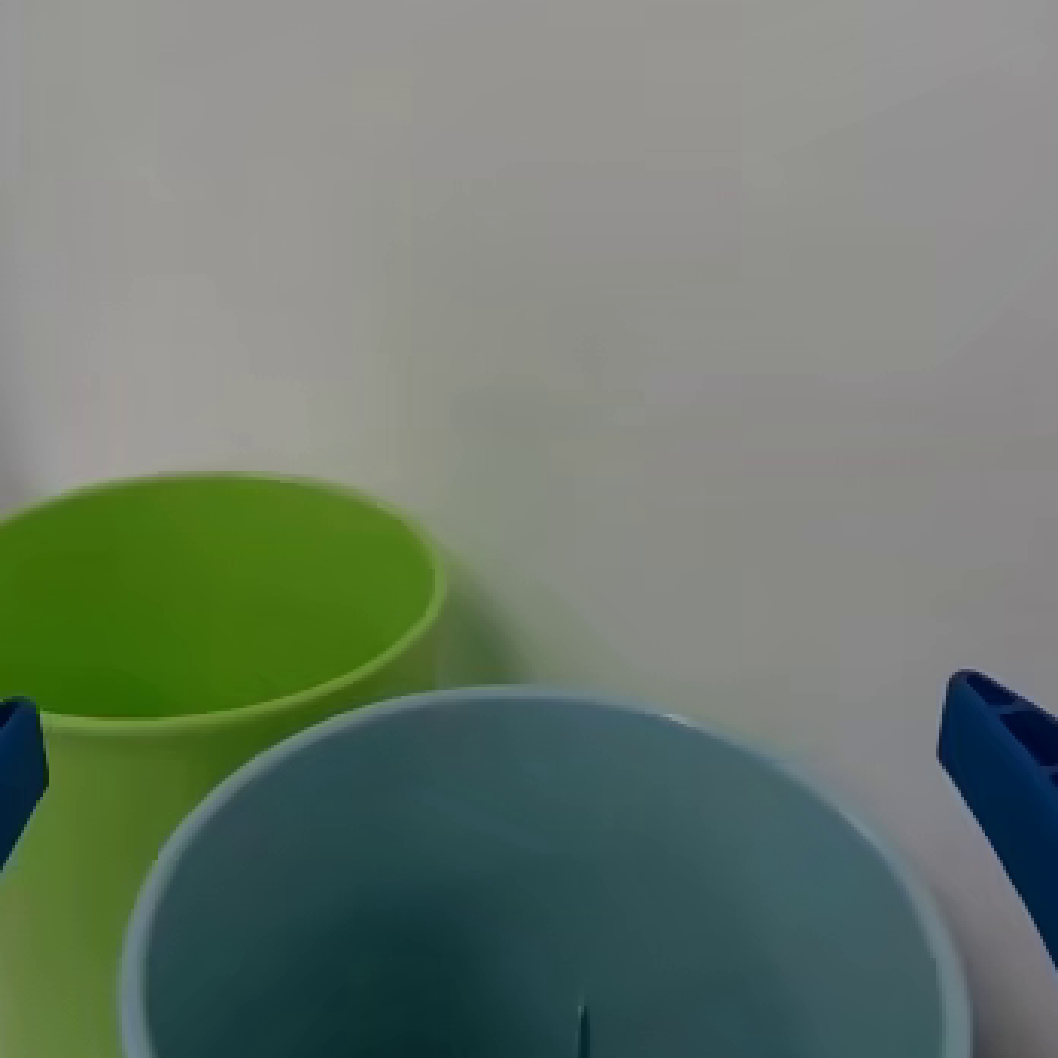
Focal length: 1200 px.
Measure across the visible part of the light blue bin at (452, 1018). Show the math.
True size ≈ 15.6 cm
Edge pixels: (120, 1018), (968, 1018)
Size in the image = 968 − 120 = 848 px
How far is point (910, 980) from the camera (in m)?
0.241
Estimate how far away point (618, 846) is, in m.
0.317
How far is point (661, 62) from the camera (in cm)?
31.2
